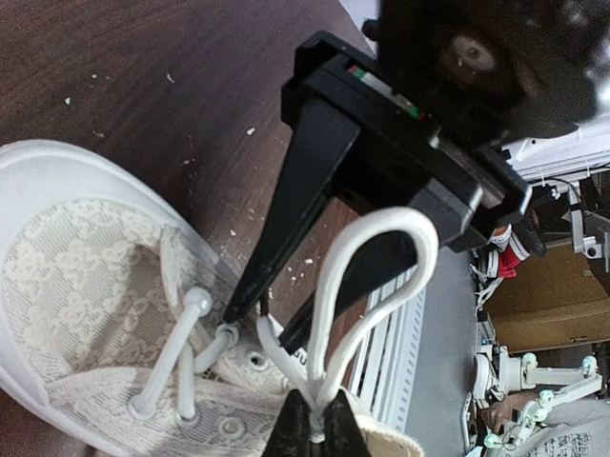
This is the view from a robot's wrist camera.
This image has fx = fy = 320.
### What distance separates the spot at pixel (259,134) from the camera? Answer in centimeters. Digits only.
22.1

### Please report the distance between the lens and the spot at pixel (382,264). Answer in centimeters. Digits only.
9.8

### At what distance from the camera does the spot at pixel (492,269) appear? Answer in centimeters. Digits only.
68.0

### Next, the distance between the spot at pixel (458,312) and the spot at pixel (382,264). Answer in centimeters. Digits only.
53.8

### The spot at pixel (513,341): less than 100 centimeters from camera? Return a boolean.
false

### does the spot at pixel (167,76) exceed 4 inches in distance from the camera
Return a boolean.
true

